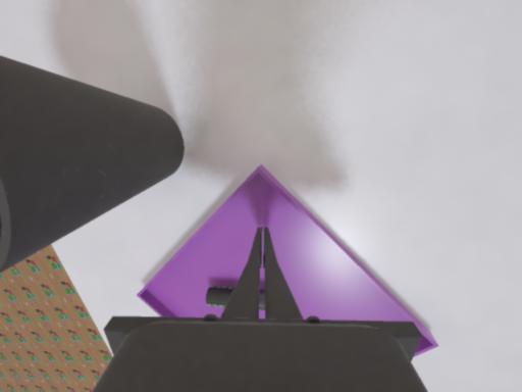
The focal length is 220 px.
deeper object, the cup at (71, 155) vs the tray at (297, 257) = tray
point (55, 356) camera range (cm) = 162.1
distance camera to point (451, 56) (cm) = 10.9
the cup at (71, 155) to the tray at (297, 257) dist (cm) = 13.5
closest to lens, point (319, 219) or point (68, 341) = point (319, 219)
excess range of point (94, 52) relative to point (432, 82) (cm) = 3.0
